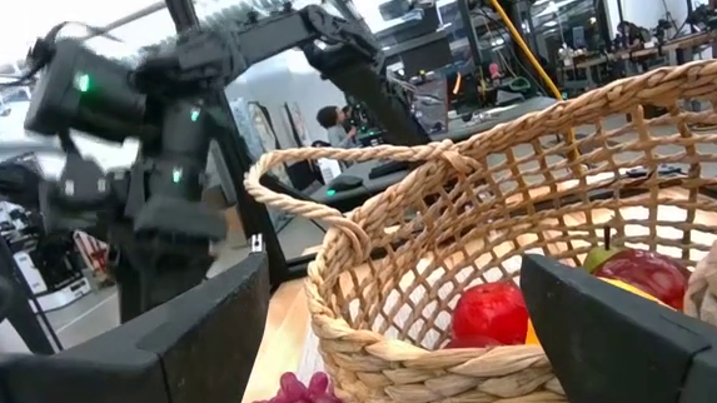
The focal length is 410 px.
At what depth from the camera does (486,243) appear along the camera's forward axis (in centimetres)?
36.1

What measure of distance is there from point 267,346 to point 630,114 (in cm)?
50.6

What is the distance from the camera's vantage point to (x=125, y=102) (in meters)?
0.33

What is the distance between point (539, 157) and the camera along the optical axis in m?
0.32

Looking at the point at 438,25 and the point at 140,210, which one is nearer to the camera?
the point at 140,210

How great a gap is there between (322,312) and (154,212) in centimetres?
16.5

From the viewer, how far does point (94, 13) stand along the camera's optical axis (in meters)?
4.46

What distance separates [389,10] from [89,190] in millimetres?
5199

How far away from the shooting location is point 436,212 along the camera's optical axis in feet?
1.13

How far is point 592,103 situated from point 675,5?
19.758ft

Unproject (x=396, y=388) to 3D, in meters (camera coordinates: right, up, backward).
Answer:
(0.014, -0.067, -0.147)

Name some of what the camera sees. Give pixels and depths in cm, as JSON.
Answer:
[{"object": "basket", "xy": [424, 363], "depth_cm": 13.3}]

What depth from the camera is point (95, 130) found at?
323 millimetres

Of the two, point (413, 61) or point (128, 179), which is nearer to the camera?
point (128, 179)

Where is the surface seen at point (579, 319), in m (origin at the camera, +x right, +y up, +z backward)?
(0.046, -0.025, -0.084)

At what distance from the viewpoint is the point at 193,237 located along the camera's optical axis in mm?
298

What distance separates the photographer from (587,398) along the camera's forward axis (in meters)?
0.08
